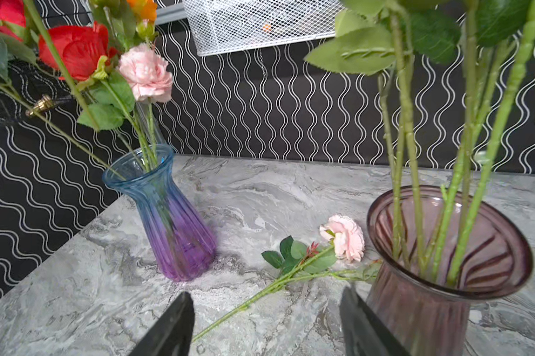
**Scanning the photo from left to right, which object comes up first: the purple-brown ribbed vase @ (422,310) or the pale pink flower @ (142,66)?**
the pale pink flower

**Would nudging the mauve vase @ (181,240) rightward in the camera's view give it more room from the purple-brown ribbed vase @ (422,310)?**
no

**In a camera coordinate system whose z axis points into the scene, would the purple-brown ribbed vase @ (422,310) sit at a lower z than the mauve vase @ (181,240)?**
yes

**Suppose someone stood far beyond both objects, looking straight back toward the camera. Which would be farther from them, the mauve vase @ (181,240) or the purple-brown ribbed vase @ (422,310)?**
the purple-brown ribbed vase

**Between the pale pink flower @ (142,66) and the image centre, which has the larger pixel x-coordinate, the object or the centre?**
the centre

